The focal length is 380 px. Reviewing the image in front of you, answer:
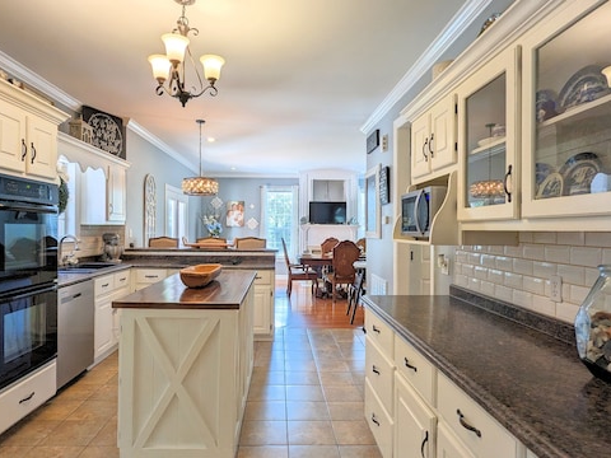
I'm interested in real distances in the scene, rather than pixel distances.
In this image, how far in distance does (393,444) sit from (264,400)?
1.29 m

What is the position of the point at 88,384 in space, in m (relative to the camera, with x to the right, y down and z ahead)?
(-1.73, 1.24, 2.98)

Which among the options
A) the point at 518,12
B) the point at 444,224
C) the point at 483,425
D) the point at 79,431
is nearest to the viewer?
the point at 483,425

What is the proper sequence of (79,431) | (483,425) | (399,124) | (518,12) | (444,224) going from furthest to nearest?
(399,124) → (79,431) → (444,224) → (518,12) → (483,425)

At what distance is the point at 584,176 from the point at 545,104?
32 centimetres

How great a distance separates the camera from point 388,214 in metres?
4.37

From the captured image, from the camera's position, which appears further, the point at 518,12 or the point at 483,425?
the point at 518,12

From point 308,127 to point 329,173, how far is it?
4.09 meters

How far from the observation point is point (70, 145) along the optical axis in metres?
3.56

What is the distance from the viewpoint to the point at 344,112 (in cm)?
476

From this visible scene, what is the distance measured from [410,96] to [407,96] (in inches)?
2.1

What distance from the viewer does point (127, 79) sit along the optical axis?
3563 millimetres

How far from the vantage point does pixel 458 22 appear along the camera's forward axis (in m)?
2.57

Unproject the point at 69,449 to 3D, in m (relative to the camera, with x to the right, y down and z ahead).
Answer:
(-1.35, 1.26, 2.12)

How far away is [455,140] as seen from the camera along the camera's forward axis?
1860 mm

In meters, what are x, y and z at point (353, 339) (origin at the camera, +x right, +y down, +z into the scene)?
(0.54, 1.25, 4.34)

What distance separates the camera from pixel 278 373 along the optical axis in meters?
3.32

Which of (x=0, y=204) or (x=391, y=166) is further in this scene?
(x=391, y=166)

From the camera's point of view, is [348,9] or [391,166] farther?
[391,166]

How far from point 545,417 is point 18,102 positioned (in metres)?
2.87

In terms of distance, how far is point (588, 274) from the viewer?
1.44 meters

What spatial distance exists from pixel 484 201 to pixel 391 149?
9.00ft

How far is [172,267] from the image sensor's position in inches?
169
